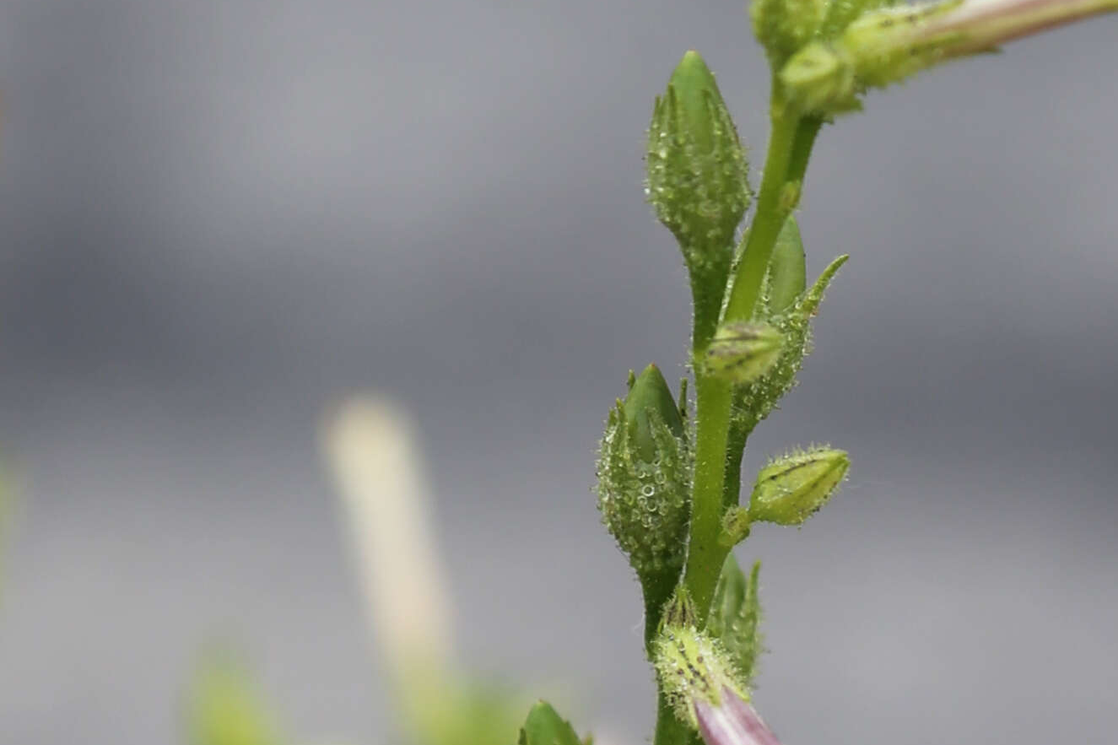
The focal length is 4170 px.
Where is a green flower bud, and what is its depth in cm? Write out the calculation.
Position in the image: (698, 181)
Edge pixels: (685, 56), (710, 327)
Apparent size = sqrt((710 - 685)**2 + (327 - 56)**2) = 272 px
Real size ~ 1.4 cm
Distance from the camera = focal length * real size / apparent size = 4170 * 1.4 / 272 = 21.5 cm
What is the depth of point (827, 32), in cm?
21.9
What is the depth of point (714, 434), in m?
0.22
